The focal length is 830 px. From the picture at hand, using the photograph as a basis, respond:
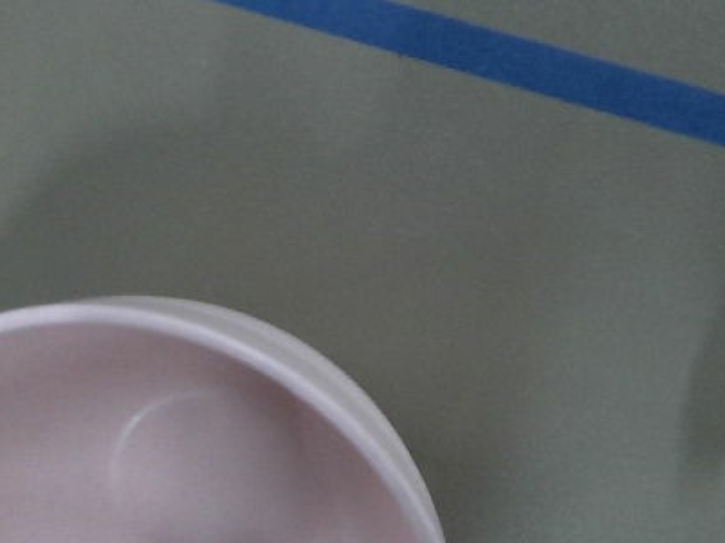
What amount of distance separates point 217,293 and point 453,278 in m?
0.06

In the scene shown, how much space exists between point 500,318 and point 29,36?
0.405ft

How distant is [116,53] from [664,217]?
0.411 feet

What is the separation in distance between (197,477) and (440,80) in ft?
0.34

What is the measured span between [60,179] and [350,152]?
2.69 inches

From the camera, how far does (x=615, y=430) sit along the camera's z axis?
188 millimetres

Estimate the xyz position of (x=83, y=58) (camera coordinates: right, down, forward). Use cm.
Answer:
(-6.3, -4.8, 18.5)

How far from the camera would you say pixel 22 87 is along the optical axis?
189 mm

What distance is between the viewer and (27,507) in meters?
0.19

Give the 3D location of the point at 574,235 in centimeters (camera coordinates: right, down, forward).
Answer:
(4.6, -0.8, 17.9)

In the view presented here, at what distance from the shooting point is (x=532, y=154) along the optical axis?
17.7cm

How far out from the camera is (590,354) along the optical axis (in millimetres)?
185

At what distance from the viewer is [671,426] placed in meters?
0.19

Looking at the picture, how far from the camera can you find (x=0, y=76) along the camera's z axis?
0.19 m

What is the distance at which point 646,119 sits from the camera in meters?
0.17

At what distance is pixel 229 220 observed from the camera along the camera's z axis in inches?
7.46

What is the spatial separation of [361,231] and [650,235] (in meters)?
0.06

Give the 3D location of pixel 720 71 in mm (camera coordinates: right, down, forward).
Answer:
(73, -41, 168)
